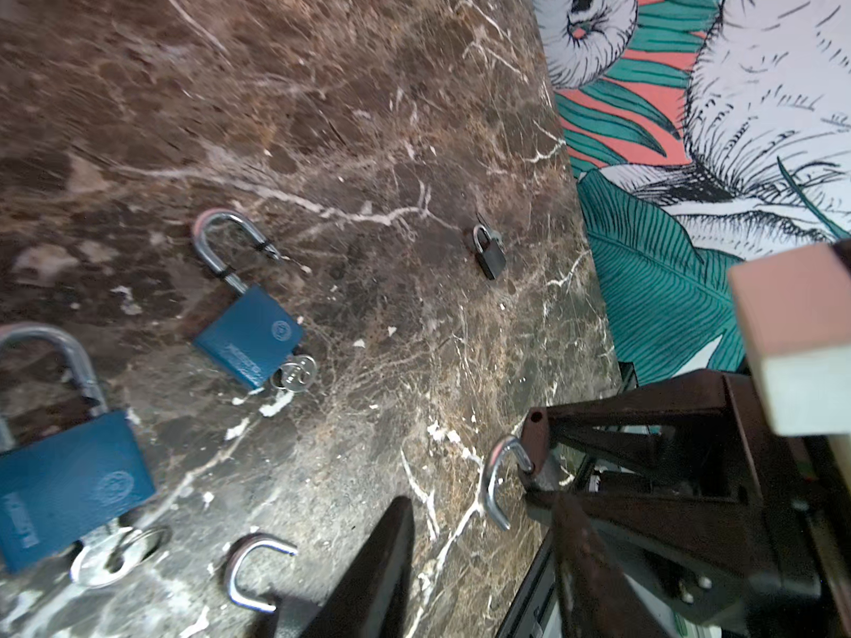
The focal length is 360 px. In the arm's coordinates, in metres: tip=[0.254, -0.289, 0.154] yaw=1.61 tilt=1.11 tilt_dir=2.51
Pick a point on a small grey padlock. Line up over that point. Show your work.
Small grey padlock: at (490, 255)
Going straight down, the gripper lands at: (249, 476)
Gap right in the image ≈ 0.181 m
Gap up in the image ≈ 0.173 m
Image right, in the arm's axes = (cos(yaw), sin(yaw)) = (cos(1.61), sin(1.61)) = (-0.039, 0.999)
Image up, in the arm's axes = (-sin(yaw), cos(yaw)) = (-0.999, -0.039)
Move = gap right × image right + gap up × image up = 0.181 × (-0.039, 0.999) + 0.173 × (-0.999, -0.039) = (-0.180, 0.174) m
Target = tip + move = (0.254, -0.289) + (-0.180, 0.174) = (0.074, -0.115) m
Distance to move = √((-0.180)² + 0.174²) = 0.250 m
Lined up before the move (within 0.02 m)? 0.250 ≥ 0.02, so no
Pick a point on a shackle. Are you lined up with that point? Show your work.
Shackle: at (57, 335)
Going straight down, the gripper lands at: (249, 476)
Gap right in the image ≈ -0.076 m
Gap up in the image ≈ 0.050 m
Image right, in the arm's axes = (cos(yaw), sin(yaw)) = (cos(1.61), sin(1.61)) = (-0.039, 0.999)
Image up, in the arm's axes = (-sin(yaw), cos(yaw)) = (-0.999, -0.039)
Move = gap right × image right + gap up × image up = -0.076 × (-0.039, 0.999) + 0.050 × (-0.999, -0.039) = (-0.047, -0.078) m
Target = tip + move = (0.254, -0.289) + (-0.047, -0.078) = (0.207, -0.367) m
Distance to move = √((-0.047)² + (-0.078)²) = 0.091 m
Lined up (within 0.02 m)? 0.091 ≥ 0.02, so no
